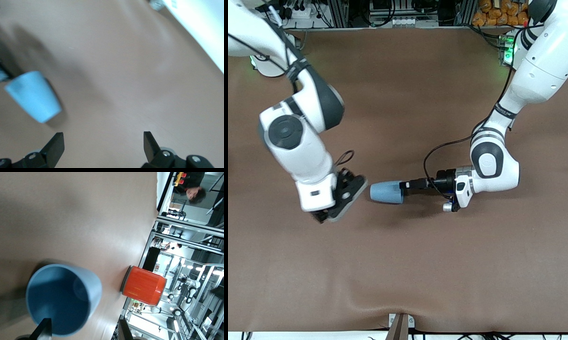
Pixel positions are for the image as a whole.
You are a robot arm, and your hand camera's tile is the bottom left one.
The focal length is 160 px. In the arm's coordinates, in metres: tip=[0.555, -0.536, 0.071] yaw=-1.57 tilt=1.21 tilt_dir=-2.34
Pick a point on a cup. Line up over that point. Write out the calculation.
Cup: at (63, 298)
Going straight down, the gripper lands at: (32, 304)
Error right in the picture ≈ 0.042 m
Error up in the picture ≈ -0.039 m (measured in the arm's xy plane; from this camera angle, the point appears above the landing spot)
Picture right, in the arm's axes = (cos(yaw), sin(yaw)) = (cos(-1.57), sin(-1.57)) = (0.001, -1.000)
Picture up, in the arm's axes = (-sin(yaw), cos(yaw)) = (1.000, 0.001)
Move = error right × picture right + error up × picture up = 0.042 × (0.001, -1.000) + (-0.039) × (1.000, 0.001) = (-0.039, -0.042) m
Target = tip + move = (0.555, -0.536) + (-0.039, -0.042) = (0.516, -0.578) m
Distance to move = √((-0.039)² + (-0.042)²) = 0.057 m
Lined up before the move (within 0.02 m)? 0.057 ≥ 0.02, so no
